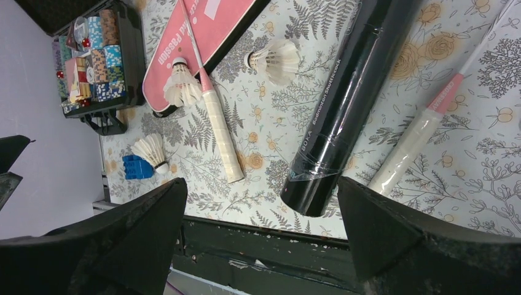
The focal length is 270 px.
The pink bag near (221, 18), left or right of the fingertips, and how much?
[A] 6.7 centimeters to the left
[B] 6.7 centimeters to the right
[A] 6.7 centimeters to the left
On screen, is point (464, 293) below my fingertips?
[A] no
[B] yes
[B] yes
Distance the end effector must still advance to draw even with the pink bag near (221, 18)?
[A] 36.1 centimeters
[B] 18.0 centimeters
[A] 36.1 centimeters
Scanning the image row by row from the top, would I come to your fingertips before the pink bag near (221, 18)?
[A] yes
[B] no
[B] no
